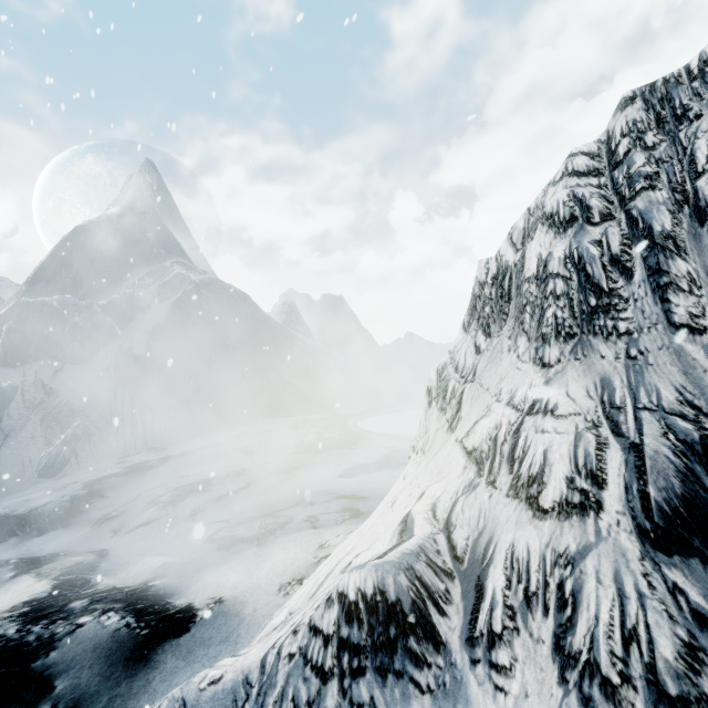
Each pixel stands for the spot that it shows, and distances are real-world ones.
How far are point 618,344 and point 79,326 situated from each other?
1036 inches

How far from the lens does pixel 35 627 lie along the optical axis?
12.5 ft

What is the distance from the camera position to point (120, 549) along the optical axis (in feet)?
21.2

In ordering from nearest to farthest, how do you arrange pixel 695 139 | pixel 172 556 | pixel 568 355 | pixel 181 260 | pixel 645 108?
1. pixel 568 355
2. pixel 695 139
3. pixel 645 108
4. pixel 172 556
5. pixel 181 260

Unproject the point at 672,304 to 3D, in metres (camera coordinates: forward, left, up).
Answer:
(2.26, -2.03, 0.31)

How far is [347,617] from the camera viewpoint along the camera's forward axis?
1.86m

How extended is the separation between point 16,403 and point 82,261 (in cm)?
2544

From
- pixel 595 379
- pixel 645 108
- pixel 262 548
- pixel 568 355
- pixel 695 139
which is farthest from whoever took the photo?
pixel 262 548

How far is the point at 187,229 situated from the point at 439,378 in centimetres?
5226

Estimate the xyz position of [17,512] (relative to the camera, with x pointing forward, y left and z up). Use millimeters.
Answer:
(9148, 8705, -4103)

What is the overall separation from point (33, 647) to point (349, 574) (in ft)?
12.8

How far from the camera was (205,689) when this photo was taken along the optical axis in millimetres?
1830

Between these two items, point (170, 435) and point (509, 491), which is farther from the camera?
point (170, 435)

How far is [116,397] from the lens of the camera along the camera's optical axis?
59.7 ft

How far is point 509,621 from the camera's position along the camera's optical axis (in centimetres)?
167

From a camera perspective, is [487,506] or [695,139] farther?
[695,139]

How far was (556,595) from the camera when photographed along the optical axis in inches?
65.3

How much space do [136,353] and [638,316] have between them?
76.7ft

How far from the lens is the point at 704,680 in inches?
50.6

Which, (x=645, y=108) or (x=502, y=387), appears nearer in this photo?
(x=502, y=387)

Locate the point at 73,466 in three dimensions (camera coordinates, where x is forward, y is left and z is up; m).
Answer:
(14.76, 11.69, -4.68)

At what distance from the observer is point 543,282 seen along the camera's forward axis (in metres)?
2.83

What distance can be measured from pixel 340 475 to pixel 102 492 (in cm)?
731
